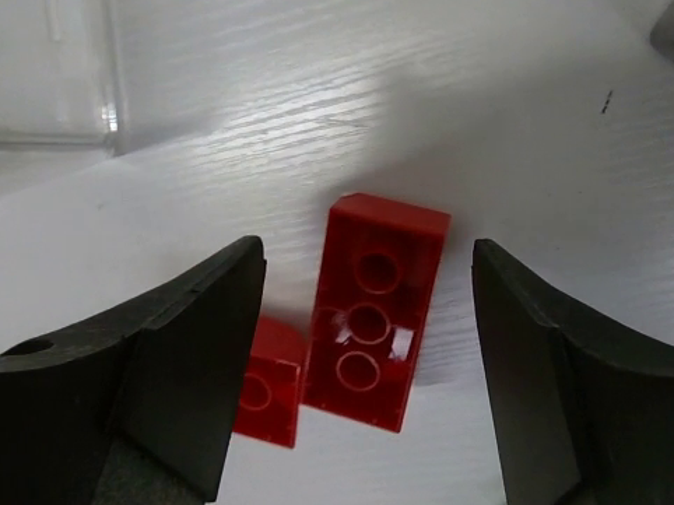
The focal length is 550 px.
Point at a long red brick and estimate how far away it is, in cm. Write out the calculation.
Location: (375, 308)
Edges: (314, 298), (425, 323)
Apparent size = √((425 - 314)² + (323 - 298)²) = 114 px
True size ≈ 3.2 cm
Distance from the camera = focal length × true size / apparent size = 550 × 3.2 / 114 = 15.4 cm
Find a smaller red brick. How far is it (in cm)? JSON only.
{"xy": [263, 389], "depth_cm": 16.4}
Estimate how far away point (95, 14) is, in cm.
17.0
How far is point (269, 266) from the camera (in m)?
0.18
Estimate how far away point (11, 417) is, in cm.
5.2
